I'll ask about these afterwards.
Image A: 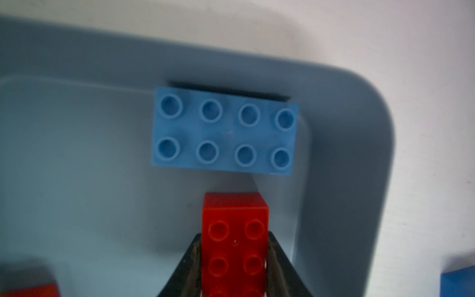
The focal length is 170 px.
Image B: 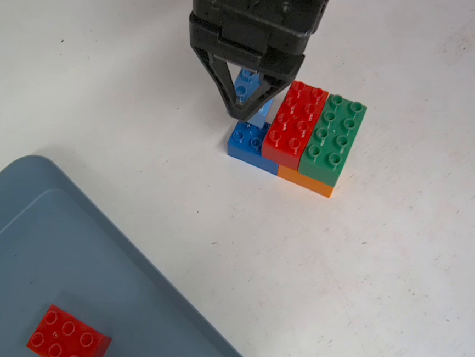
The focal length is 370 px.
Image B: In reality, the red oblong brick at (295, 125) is 3.2cm wide.
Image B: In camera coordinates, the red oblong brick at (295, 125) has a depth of 29.1cm.
